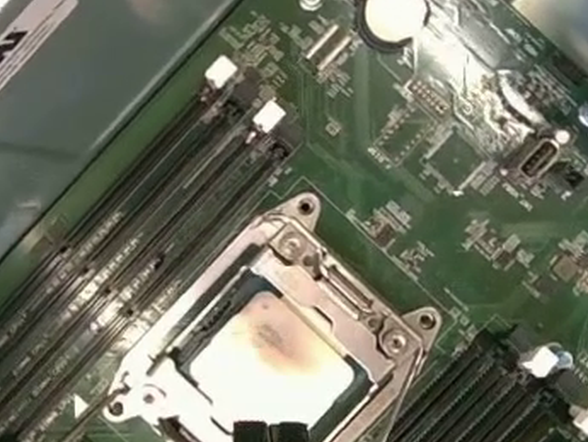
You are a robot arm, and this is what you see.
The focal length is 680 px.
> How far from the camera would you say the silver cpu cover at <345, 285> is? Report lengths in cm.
22.5 cm.
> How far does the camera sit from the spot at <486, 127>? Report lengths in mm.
232 mm.
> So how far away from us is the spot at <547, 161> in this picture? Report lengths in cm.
22.2 cm.
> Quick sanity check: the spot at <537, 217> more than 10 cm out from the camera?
Yep.
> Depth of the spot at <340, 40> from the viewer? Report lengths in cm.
22.7 cm.
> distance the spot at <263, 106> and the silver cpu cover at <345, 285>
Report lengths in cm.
6.4 cm.
